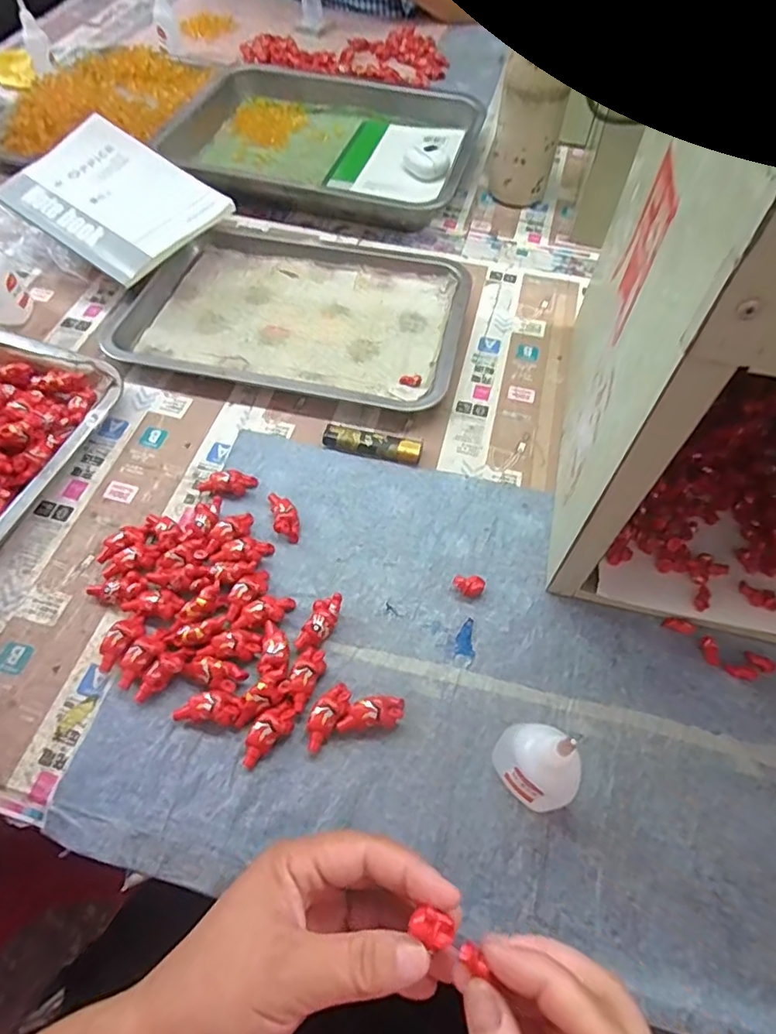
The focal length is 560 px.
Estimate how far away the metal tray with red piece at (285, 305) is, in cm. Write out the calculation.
Endpoints: (113, 317), (452, 377)
Actual size ≈ 33.5 cm
Size in pixels = √((452 − 113)² + (377 − 317)²) = 344 px
Distance = focal length × actual size ÷ size in pixels = 560 × 33.5 ÷ 344 = 54.5 cm
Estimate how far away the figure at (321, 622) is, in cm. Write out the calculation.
Endpoints: (334, 594), (305, 650)
Actual size ≈ 4.2 cm
Size in pixels = √((334 − 305)² + (650 − 594)²) = 63 px
Distance = focal length × actual size ÷ size in pixels = 560 × 4.2 ÷ 63 = 37.3 cm
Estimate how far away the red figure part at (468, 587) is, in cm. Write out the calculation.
Endpoints: (452, 586), (485, 586)
Actual size ≈ 2.3 cm
Size in pixels = 485 − 452 = 33 px
Distance = focal length × actual size ÷ size in pixels = 560 × 2.3 ÷ 33 = 39.0 cm
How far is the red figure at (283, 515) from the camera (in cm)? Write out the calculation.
Endpoints: (281, 496), (290, 543)
Actual size ≈ 3.6 cm
Size in pixels = √((290 − 281)² + (543 − 496)²) = 48 px
Distance = focal length × actual size ÷ size in pixels = 560 × 3.6 ÷ 48 = 42.0 cm
